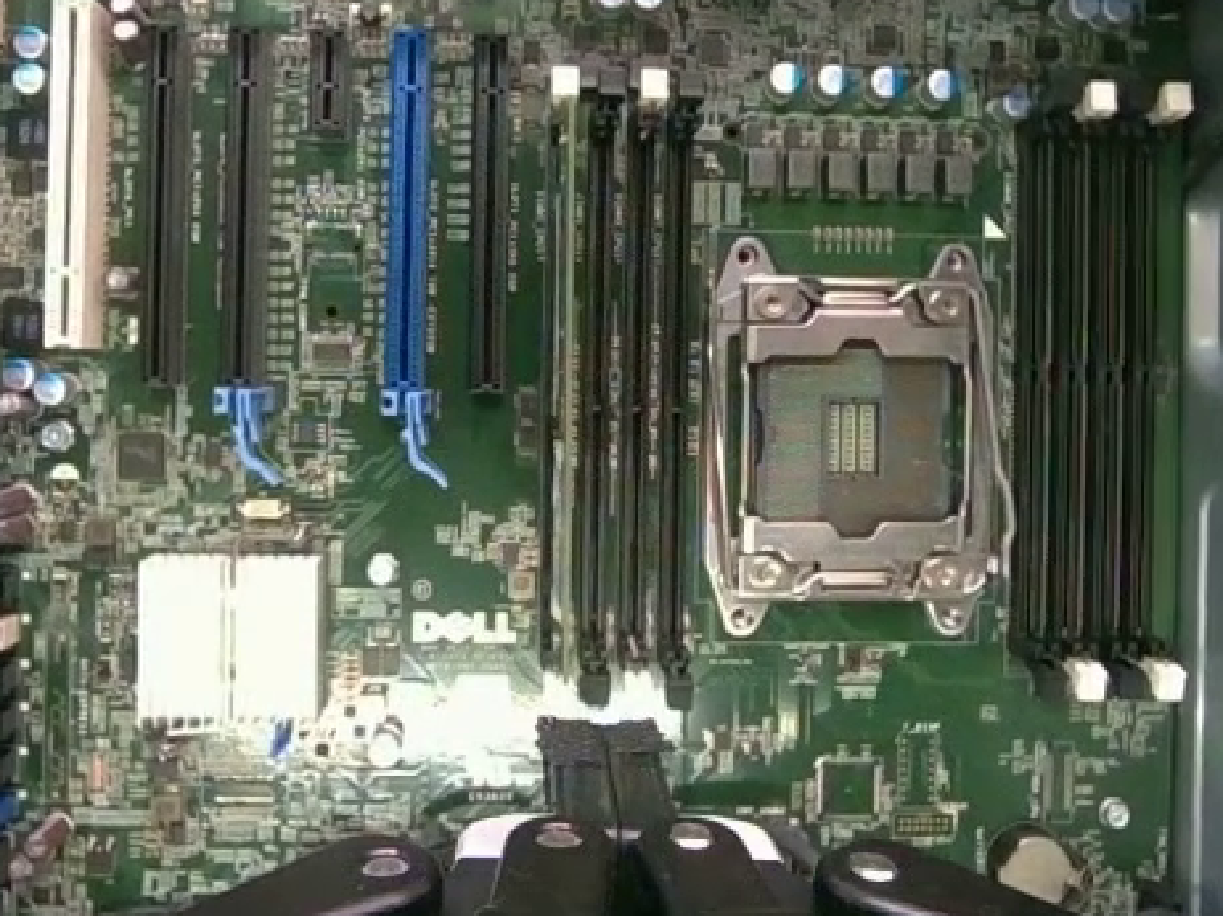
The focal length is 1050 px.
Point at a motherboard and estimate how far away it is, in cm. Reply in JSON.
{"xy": [586, 292], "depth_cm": 27.2}
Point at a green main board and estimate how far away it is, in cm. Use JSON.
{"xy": [851, 721], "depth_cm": 27.6}
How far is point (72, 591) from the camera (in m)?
0.266
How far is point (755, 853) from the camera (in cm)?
11.4
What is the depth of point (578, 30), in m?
0.274
